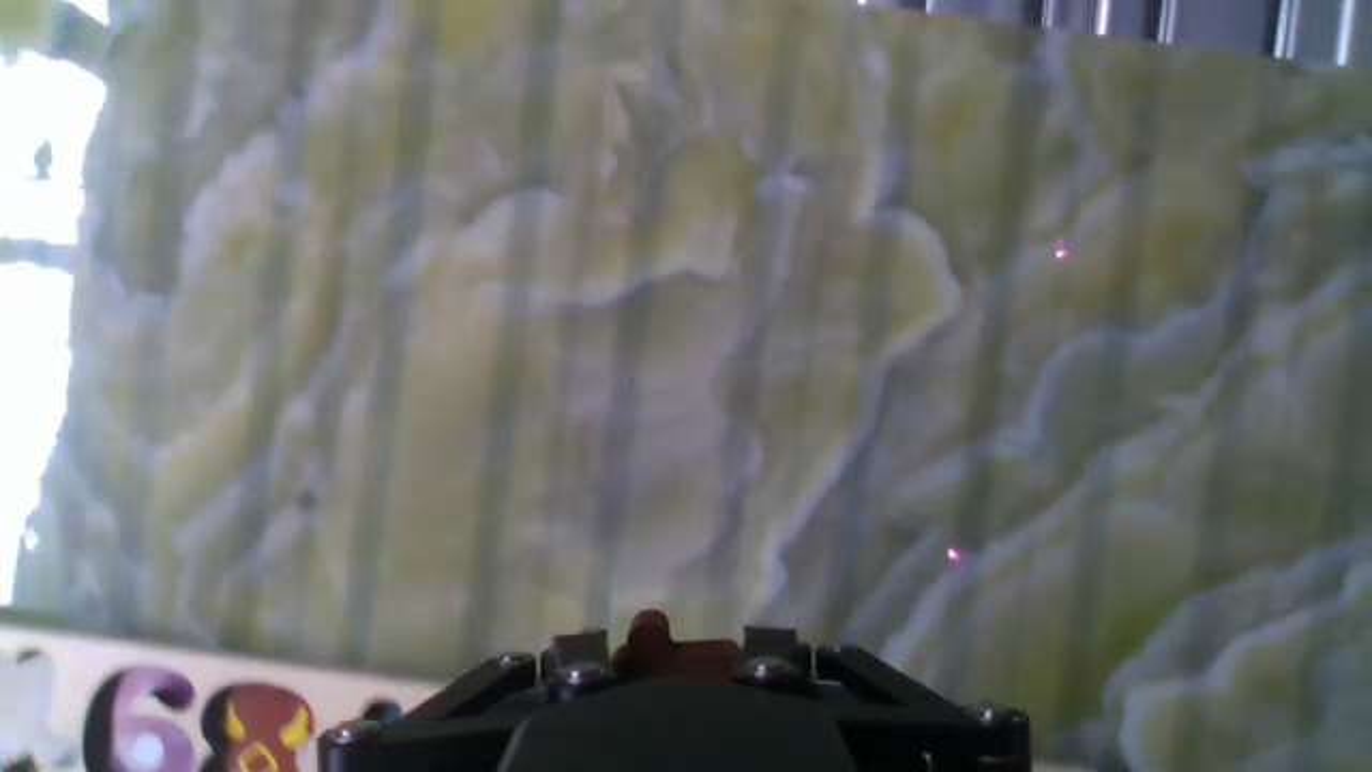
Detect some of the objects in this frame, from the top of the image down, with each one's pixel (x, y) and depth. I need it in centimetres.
marble patterned sheet: [1027, 369]; 32.3 cm
number puzzle board: [67, 702]; 32.5 cm

